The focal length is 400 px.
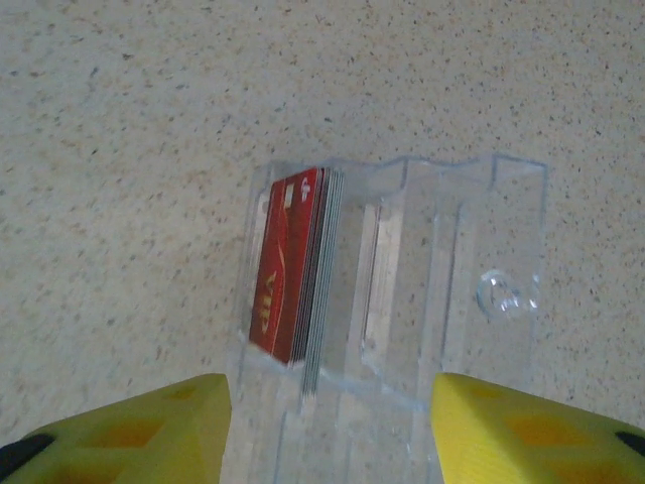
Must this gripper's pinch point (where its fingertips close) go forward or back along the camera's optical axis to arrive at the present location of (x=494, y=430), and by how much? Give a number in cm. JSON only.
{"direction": "back", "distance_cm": 2.9}

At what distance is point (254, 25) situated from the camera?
0.720ft

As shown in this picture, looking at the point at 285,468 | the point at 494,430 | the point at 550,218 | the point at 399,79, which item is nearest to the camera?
the point at 494,430

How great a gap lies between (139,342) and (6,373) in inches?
2.33

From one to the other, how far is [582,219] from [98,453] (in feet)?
1.000

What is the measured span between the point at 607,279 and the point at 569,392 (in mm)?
83

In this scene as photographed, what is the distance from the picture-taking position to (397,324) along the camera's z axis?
234 millimetres

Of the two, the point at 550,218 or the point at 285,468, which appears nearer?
the point at 285,468

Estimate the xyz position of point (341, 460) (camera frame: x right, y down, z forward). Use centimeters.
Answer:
(1.0, 12.1, 22.2)

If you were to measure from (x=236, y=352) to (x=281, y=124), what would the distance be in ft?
0.419

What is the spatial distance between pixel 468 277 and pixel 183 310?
16.9 centimetres

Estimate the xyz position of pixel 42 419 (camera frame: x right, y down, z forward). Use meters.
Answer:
(-0.135, 0.083, 0.187)

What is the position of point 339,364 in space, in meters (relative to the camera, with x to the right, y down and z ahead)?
(0.009, 0.067, 0.224)

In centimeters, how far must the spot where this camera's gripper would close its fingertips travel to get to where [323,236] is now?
7.7

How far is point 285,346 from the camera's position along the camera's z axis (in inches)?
6.45

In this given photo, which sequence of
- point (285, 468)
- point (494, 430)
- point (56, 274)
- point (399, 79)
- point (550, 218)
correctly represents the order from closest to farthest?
point (494, 430)
point (56, 274)
point (285, 468)
point (399, 79)
point (550, 218)

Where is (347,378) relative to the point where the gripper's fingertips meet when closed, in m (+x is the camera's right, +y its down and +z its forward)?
(0.012, 0.041, 0.132)

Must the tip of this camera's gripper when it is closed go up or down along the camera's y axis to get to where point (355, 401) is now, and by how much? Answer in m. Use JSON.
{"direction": "down", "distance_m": 0.055}

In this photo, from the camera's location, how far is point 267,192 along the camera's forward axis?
8.58 inches

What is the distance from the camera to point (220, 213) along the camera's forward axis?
21.1 centimetres

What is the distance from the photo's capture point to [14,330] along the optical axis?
0.186m

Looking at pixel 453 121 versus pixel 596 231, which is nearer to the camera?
pixel 453 121

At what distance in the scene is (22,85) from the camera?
0.624 ft

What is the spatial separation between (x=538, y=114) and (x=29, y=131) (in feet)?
0.986

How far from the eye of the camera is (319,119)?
227 millimetres

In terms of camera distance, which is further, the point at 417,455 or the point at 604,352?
the point at 604,352

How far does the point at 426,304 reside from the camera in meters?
0.239
